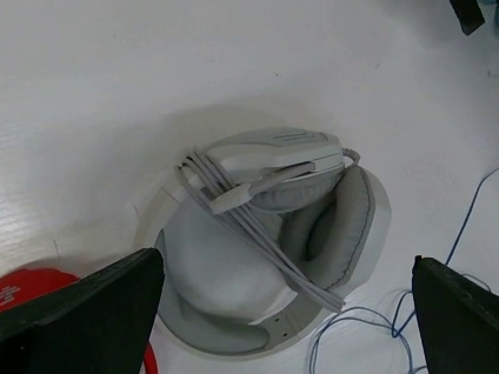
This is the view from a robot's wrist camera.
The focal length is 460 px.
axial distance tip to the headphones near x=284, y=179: 6 inches
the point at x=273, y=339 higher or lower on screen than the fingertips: lower
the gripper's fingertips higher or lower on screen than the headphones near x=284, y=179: lower
